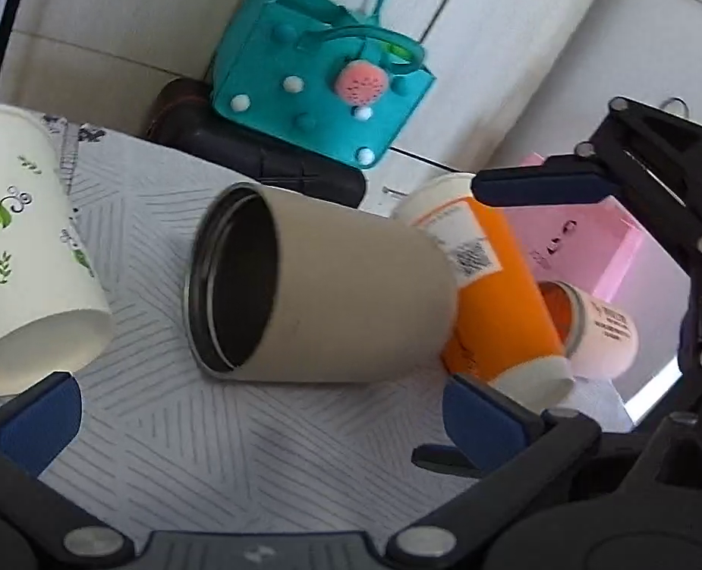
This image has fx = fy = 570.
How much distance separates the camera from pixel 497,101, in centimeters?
Around 116.3 centimeters.
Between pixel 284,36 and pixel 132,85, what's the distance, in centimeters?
Just about 30.4 centimeters.
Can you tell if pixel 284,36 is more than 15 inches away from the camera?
Yes
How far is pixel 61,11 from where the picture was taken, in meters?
Roughly 0.700 meters.
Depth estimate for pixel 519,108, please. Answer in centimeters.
Looks like 120.7 centimeters.
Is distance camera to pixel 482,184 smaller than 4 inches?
No
